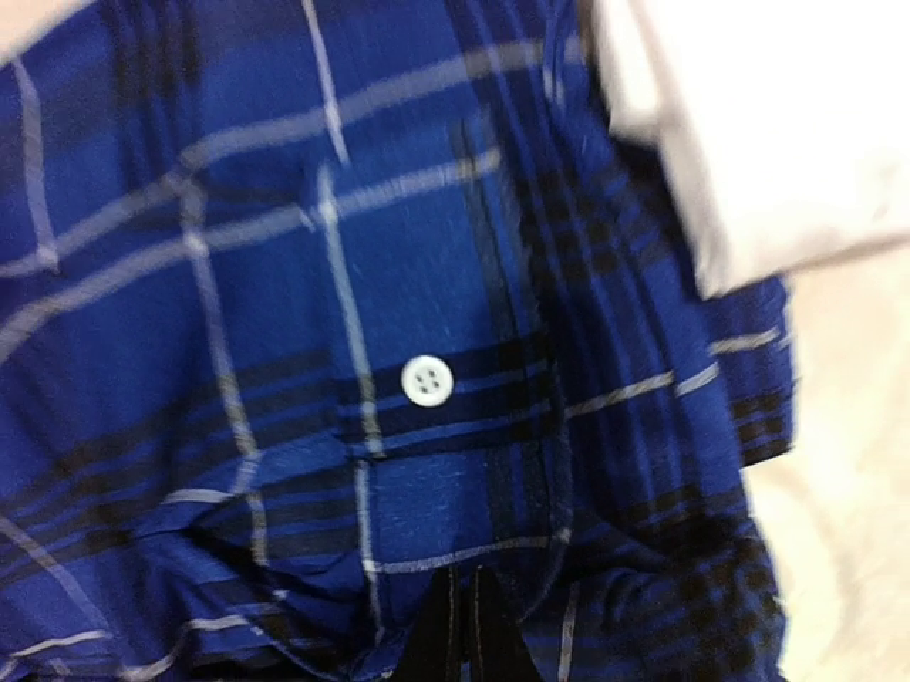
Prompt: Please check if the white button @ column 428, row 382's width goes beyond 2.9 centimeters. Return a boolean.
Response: false

